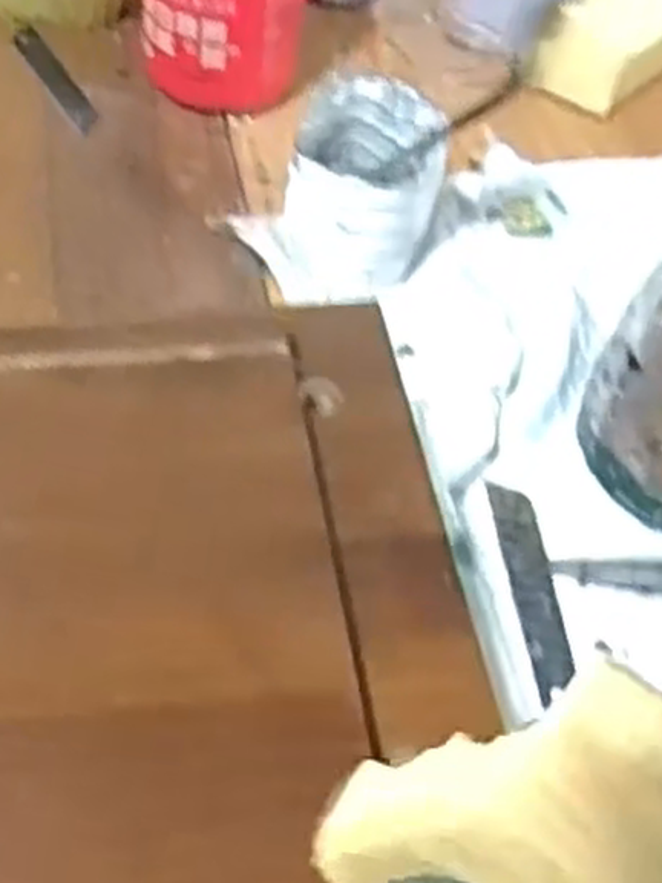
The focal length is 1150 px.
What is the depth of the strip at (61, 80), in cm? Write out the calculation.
Edge pixels: (18, 28), (93, 128)
Physical size ≈ 6.7 cm
Apparent size = √((93 - 18)² + (128 - 28)²) = 125 px
Distance = focal length · physical size / apparent size = 1150 · 6.7 / 125 = 61.6 cm
